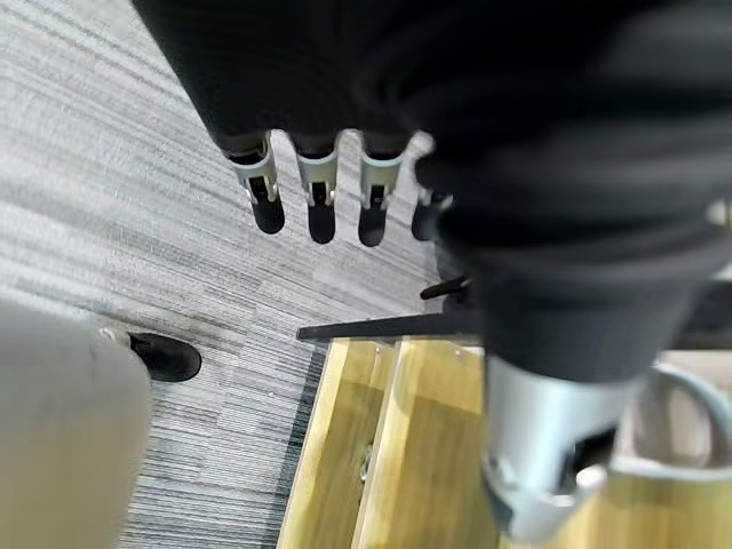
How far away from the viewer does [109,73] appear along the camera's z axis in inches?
21.76

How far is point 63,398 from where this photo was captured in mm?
107

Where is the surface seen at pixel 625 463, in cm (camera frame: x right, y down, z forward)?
(21.5, 14.4, 31.0)

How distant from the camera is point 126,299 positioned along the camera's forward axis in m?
0.539

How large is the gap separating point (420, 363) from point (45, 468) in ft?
1.220

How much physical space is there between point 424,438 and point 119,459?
368 millimetres

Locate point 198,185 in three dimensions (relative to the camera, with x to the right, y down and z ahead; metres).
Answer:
(-0.296, -0.186, 0.604)

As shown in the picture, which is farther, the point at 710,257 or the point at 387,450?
the point at 387,450

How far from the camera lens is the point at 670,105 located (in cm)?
4.0

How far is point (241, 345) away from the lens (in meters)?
0.617

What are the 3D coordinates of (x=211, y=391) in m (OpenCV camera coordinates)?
(-0.267, 0.155, 0.587)

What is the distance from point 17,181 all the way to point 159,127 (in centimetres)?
20.6

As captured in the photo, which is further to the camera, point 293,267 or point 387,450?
point 293,267

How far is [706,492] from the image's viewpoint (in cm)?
31.6

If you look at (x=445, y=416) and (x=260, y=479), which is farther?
(x=260, y=479)

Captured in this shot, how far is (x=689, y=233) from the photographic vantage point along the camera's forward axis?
0.155ft

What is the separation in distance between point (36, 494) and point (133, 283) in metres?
0.532

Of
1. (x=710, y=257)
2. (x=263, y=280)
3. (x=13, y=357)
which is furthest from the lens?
(x=263, y=280)

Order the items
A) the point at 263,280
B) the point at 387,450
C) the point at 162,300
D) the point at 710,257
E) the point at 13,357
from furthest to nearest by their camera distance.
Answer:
the point at 263,280 → the point at 162,300 → the point at 387,450 → the point at 13,357 → the point at 710,257

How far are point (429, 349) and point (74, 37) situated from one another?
700 mm

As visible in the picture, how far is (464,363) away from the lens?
47.3 cm

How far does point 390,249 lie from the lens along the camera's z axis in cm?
79.4

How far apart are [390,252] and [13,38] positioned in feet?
2.242
